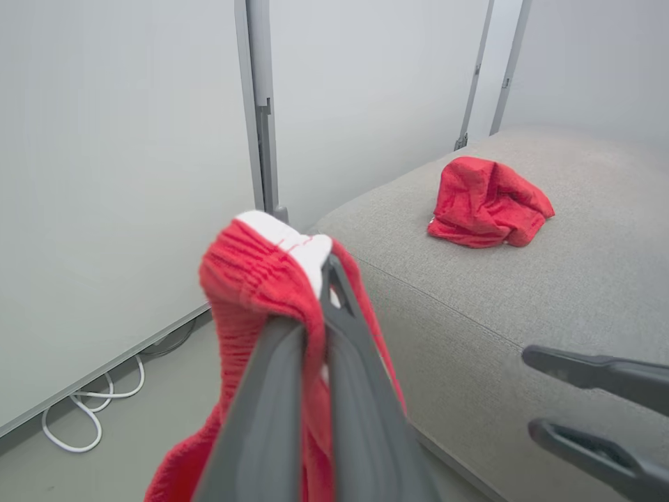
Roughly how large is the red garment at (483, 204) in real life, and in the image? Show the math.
Real size ≈ 16.3 cm
Opposite edges: (439, 193), (544, 220)
Apparent size = sqrt((544 - 439)^2 + (220 - 193)^2) = 108 px
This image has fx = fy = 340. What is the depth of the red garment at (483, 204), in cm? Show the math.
Depth = focal length * real size / apparent size = 340 * 16.3 / 108 = 51.3 cm
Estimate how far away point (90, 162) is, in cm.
51.7
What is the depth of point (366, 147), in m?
1.035
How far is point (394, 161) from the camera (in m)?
1.196
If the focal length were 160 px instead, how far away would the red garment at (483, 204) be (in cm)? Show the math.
Depth = focal length * real size / apparent size = 160 * 16.3 / 108 = 24.1 cm
